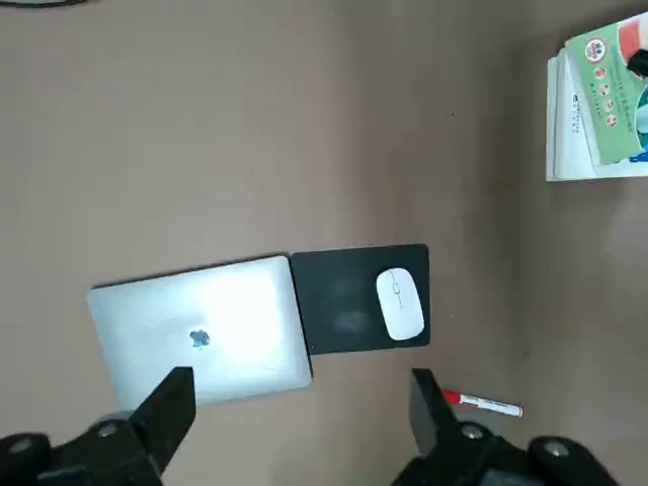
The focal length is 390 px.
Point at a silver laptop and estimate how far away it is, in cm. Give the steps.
Location: (226, 321)
Edges: (104, 354), (300, 319)
Span in pixels = sqrt((300 - 104)^2 + (354 - 319)^2) = 199 px
Actual span: about 30.2 cm
Distance = focal length * actual span / span in pixels = 390 * 30.2 / 199 = 59.2 cm
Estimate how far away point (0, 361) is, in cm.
59.9
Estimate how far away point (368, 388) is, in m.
0.629
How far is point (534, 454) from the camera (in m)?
0.092
